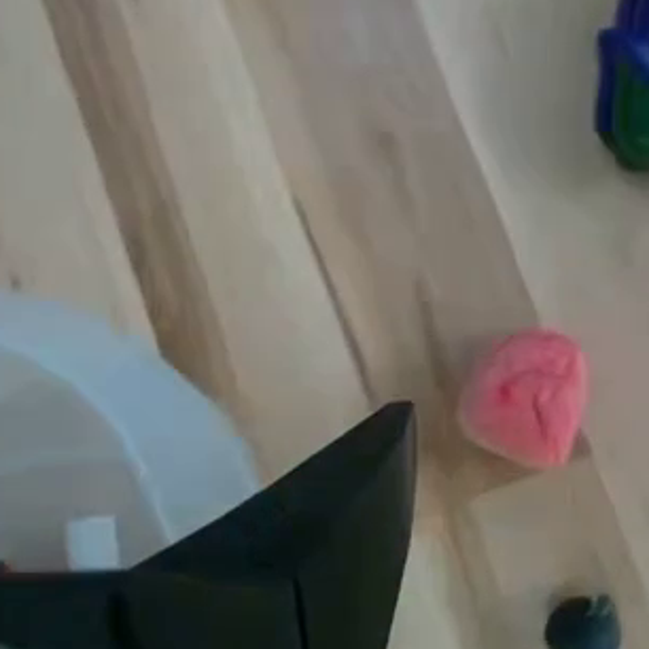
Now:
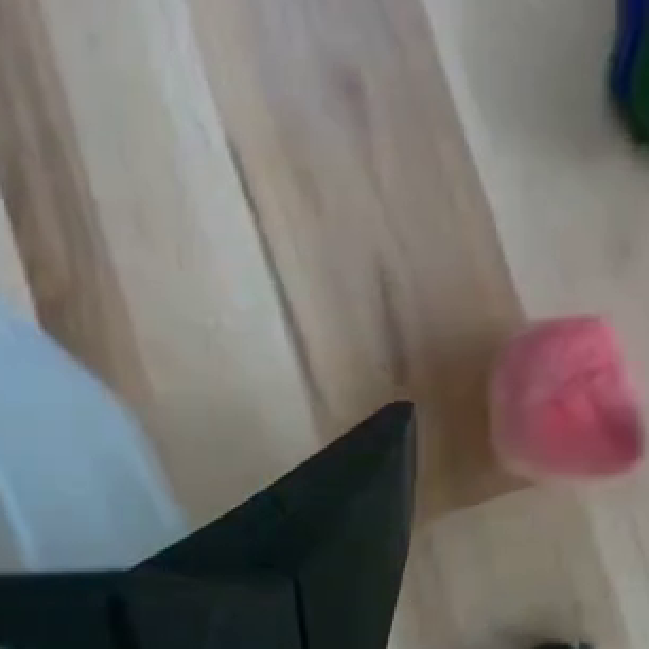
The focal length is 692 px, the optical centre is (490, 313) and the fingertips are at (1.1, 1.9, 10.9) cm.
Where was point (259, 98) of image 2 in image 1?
[318, 166]
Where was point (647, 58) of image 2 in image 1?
[623, 99]
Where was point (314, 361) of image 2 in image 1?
[370, 370]
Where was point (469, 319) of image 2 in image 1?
[495, 327]
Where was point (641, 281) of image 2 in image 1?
[641, 287]
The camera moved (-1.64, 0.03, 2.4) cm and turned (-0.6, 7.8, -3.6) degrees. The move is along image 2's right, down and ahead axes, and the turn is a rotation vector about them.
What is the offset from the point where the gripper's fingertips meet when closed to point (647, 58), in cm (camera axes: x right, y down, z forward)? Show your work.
Same point in image 1: (623, 99)
Lens distortion: small
With the camera's turn undone = (623, 99) rotated by (0.6, -7.8, 3.6) degrees = (541, 101)
Disparity in x = 541 − 647 = -106 px
Pixels from centre = 541 − 490 = 51 px
Depth = (focal length × move right − pixels from centre × move ahead) ÷ disparity = (692 × (-1.64) − 51 × 2.4) ÷ (-106) = (-1134.88 − 122.4) ÷ (-106) = -1257.28 ÷ (-106) = 11.9 cm
Right of the camera = (x − centre x) × depth ÷ focal length = (647 − 490) × 11.9 ÷ 692 = 2.7 cm
Down from the camera = (y − centre y) × depth ÷ focal length = (58 − 313) × 11.9 ÷ 692 = -4.4 cm
From the fingertips = (right, down, depth) − fingertips = (2.7, -4.4, 11.9) − (1.1, 1.9, 10.9) = (1.6, -6.3, 1.0) cm
Between the fingers? no
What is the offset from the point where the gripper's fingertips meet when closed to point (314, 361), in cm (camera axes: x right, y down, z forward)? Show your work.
Same point in image 1: (370, 370)
Lens distortion: small
With the camera's turn undone = (370, 370) rotated by (0.6, -7.8, 3.6) degrees = (267, 354)
Disparity in x = 267 − 314 = -47 px
Pixels from centre = 267 − 490 = -223 px
Depth = (focal length × move right − pixels from centre × move ahead) ÷ disparity = (692 × (-1.64) − (-223) × 2.4) ÷ (-47) = (-1134.88 − (-535.2)) ÷ (-47) = -599.68 ÷ (-47) = 12.8 cm
Right of the camera = (x − centre x) × depth ÷ focal length = (314 − 490) × 12.8 ÷ 692 = -3.3 cm
Down from the camera = (y − centre y) × depth ÷ focal length = (361 − 313) × 12.8 ÷ 692 = 0.9 cm
From the fingertips = (right, down, depth) − fingertips = (-3.3, 0.9, 12.8) − (1.1, 1.9, 10.9) = (-4.4, -1.0, 1.9) cm
Between the fingers? no
